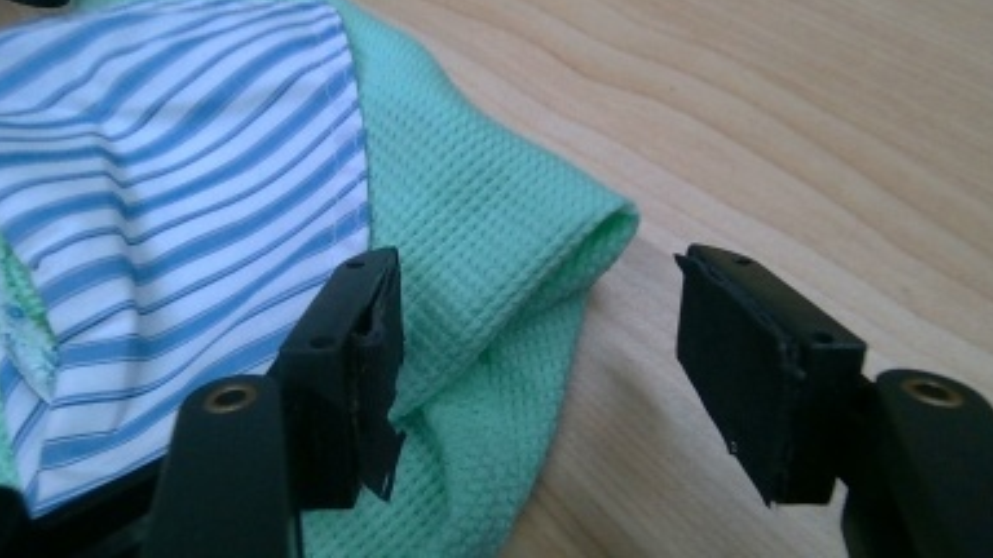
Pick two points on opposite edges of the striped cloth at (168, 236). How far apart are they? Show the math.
True span ~ 5.7 cm
Edges: (32, 268), (364, 191)
Span in pixels = sqrt((364 - 32)**2 + (268 - 191)**2) = 341 px
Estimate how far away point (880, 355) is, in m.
0.121
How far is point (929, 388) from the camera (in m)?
0.063
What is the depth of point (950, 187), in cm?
13.9
